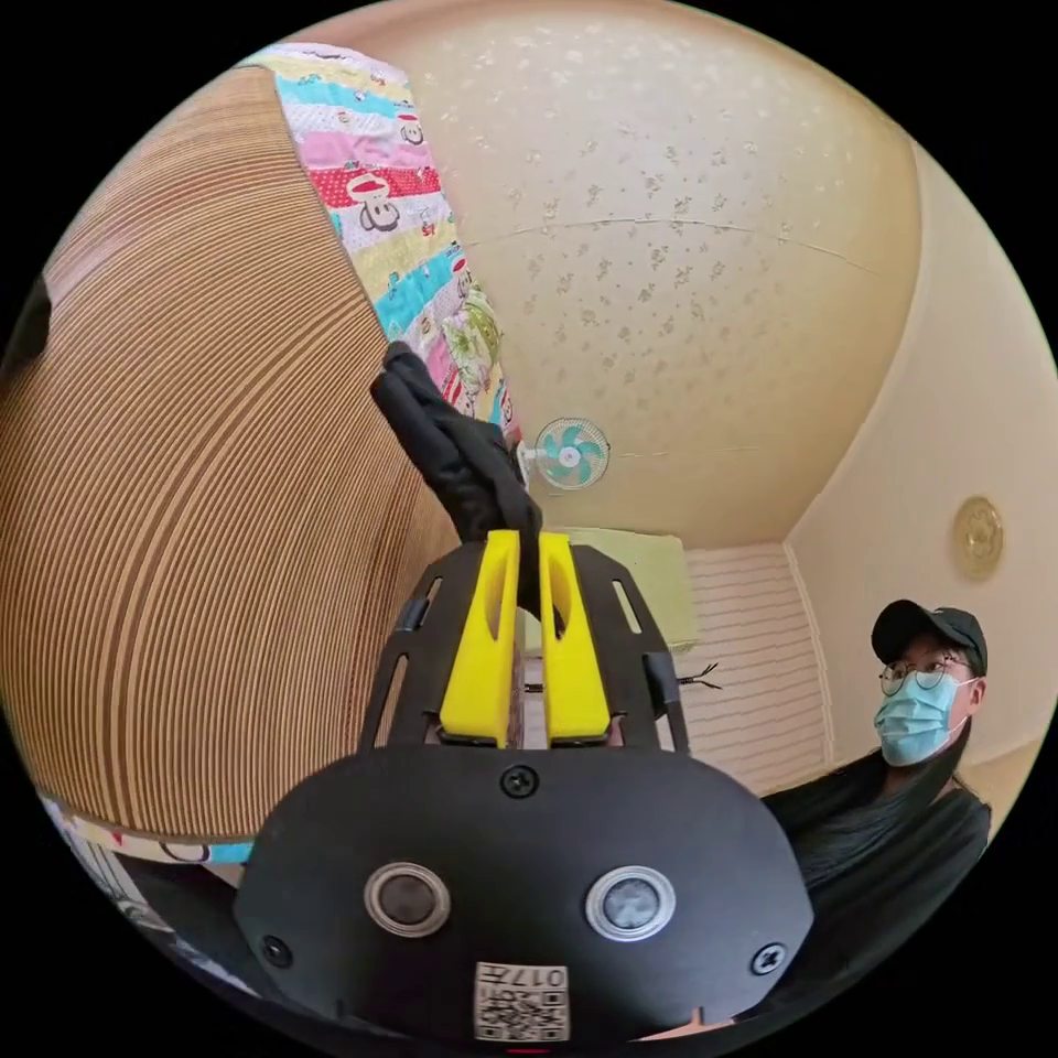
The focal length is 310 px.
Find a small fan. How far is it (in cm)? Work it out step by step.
Position in the image: (571, 453)
Endpoints: (563, 419), (563, 488)
Apparent span = 488 - 419 = 69 px
Actual span: about 35.2 cm
Distance from the camera = focal length * actual span / apparent span = 310 * 35.2 / 69 = 158.1 cm
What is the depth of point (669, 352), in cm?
127.4
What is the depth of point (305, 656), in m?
0.34
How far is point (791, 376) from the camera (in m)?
1.27
